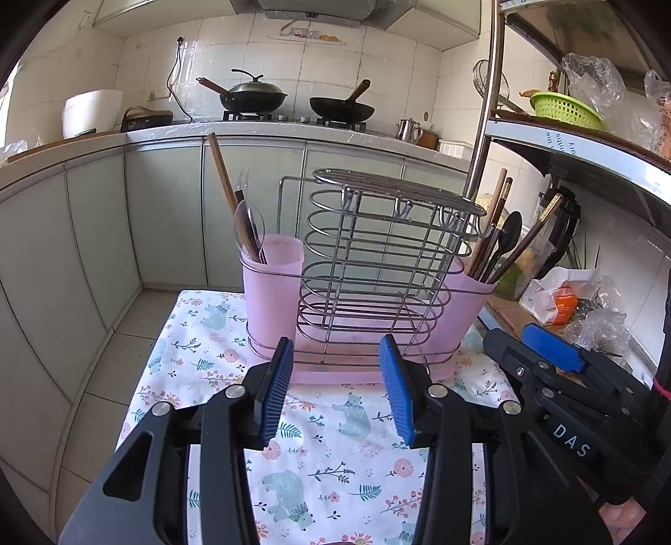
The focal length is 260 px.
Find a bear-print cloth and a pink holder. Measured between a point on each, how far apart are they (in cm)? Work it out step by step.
Bear-print cloth: pixel (336, 473), depth: about 20.1 cm
Pink holder: pixel (273, 284), depth: about 21.7 cm
Difference across the image: about 19.6 cm
Depth difference = 21.7 - 20.1 = 1.6 cm
Straight-line distance = sqrt(difference across the image^2 + depth difference^2) = sqrt(19.6^2 + 1.6^2) = 19.7 cm
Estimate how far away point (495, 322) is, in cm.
44.8
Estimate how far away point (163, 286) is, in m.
1.05
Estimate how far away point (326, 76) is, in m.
1.13
